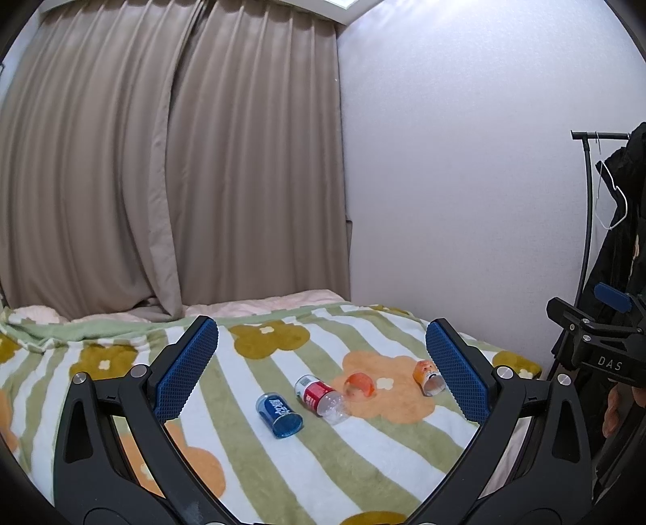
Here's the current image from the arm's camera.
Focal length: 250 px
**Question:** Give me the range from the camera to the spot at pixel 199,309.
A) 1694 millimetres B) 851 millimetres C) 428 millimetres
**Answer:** B) 851 millimetres

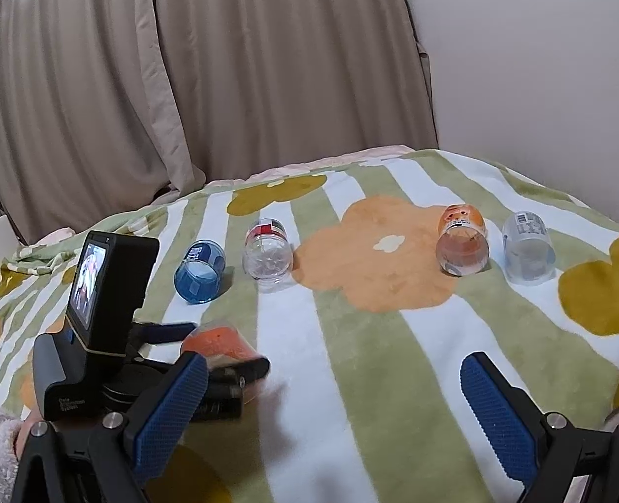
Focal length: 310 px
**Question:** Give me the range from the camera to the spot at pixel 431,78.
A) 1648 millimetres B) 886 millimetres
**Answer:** B) 886 millimetres

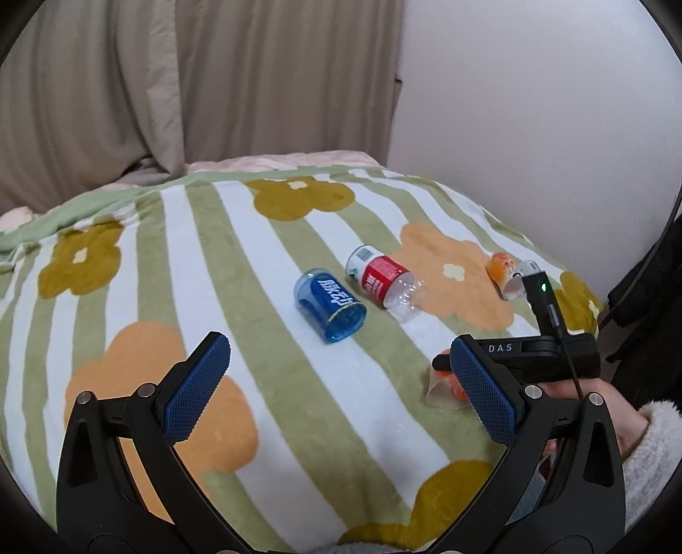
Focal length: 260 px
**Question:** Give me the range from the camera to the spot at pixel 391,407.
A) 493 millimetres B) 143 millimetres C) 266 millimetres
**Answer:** C) 266 millimetres

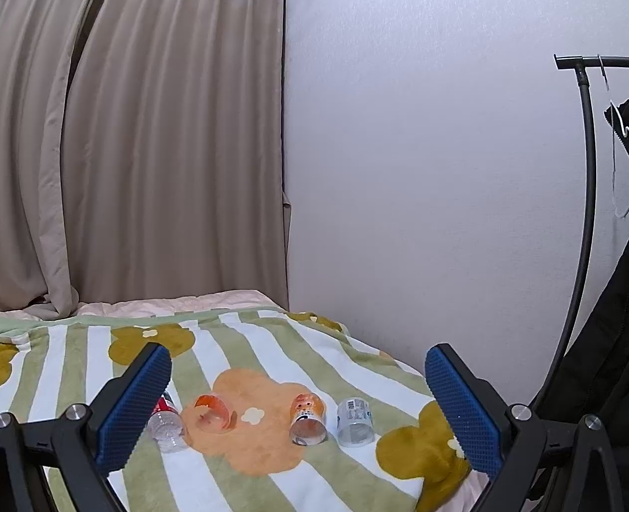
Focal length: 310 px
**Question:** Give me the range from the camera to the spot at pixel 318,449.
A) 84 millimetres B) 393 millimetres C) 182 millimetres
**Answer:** B) 393 millimetres

